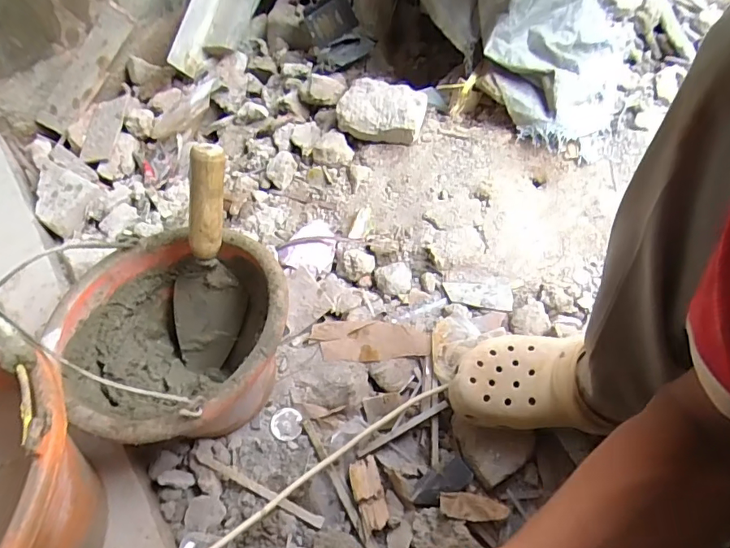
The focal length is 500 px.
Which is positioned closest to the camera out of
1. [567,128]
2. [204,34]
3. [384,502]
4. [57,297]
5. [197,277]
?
[384,502]

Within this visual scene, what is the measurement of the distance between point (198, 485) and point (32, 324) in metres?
0.315

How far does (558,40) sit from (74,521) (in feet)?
2.909

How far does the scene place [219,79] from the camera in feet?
3.100

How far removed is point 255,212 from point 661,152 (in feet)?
2.036

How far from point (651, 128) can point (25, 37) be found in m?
1.084

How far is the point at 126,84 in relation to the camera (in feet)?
3.386

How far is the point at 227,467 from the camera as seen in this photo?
1.847 feet

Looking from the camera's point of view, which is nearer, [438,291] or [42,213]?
[438,291]

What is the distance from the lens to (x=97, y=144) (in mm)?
961

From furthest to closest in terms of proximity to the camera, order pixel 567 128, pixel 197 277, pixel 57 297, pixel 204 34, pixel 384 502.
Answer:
pixel 204 34
pixel 567 128
pixel 57 297
pixel 197 277
pixel 384 502

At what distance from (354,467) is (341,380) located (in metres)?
0.107

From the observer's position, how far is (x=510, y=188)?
0.763 m

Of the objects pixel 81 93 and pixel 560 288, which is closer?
pixel 560 288

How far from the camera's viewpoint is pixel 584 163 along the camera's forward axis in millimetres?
782

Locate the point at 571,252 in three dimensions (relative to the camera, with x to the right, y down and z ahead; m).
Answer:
(0.293, -0.031, 0.709)

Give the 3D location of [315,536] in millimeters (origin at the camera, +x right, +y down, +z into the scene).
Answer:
(-53, 280, 531)

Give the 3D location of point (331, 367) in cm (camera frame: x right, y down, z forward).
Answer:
(-4.4, 12.0, 64.3)

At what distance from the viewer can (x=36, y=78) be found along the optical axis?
3.104 ft

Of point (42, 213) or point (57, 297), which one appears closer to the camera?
point (57, 297)

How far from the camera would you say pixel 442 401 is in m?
0.604

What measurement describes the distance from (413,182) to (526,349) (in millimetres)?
332

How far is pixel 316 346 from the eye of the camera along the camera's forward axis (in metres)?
0.662
